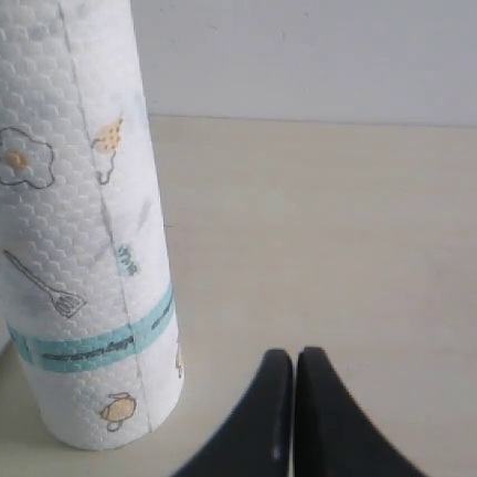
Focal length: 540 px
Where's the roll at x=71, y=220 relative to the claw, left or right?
Left, judging by the image.
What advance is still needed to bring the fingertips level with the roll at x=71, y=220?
Close to 10.8 centimetres.
